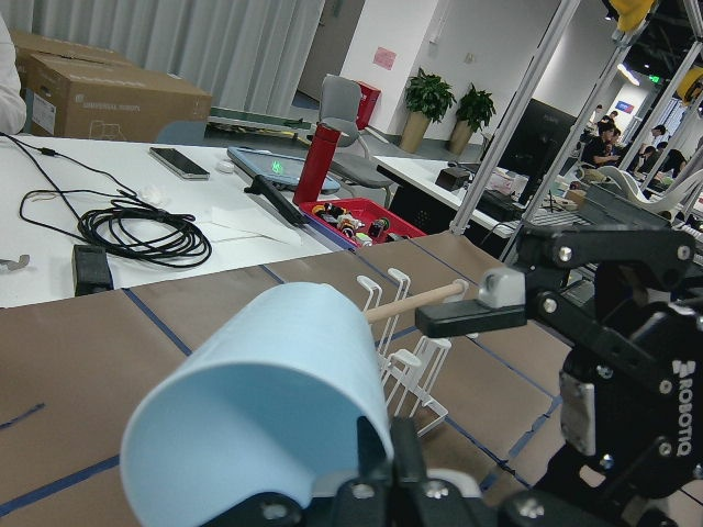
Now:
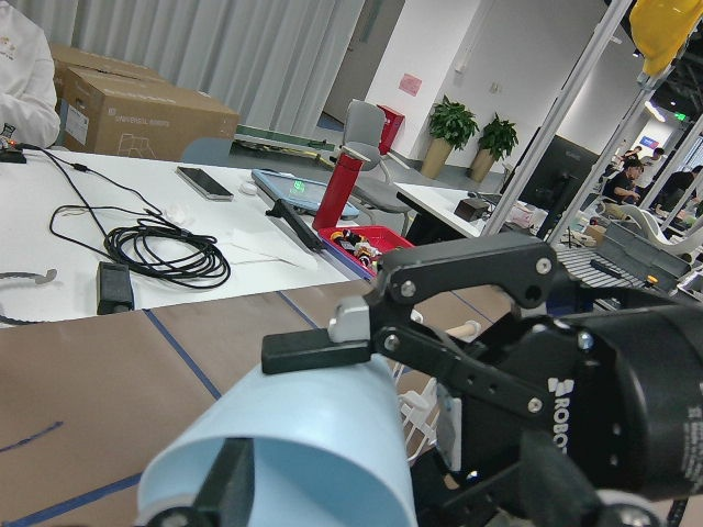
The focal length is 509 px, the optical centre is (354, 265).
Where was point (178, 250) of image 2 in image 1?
[156, 231]
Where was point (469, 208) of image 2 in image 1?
[450, 177]
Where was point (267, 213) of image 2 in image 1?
[245, 190]
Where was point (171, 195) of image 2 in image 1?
[146, 177]
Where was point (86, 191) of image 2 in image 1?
[56, 175]
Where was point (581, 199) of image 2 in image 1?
[560, 163]
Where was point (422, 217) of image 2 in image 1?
[403, 190]
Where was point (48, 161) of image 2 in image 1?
[14, 147]
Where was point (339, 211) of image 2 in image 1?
[320, 184]
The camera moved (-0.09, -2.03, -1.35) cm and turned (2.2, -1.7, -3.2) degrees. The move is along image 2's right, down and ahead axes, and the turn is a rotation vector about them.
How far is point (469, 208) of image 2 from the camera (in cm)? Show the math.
Same point in image 1: (450, 177)
Lens distortion: small
Without the rotation = (450, 177) rotated by (-2.2, 1.7, 3.2) degrees = (469, 202)
Shift in y = 202 - 208 = -6 px, too small to triangulate
Depth ~ 218.2 cm
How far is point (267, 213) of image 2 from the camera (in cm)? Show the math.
Same point in image 1: (245, 190)
Lens distortion: small
Without the rotation = (245, 190) rotated by (-2.2, 1.7, 3.2) degrees = (265, 205)
Shift in y = 205 - 213 = -8 px, too small to triangulate
Depth ~ 135.3 cm
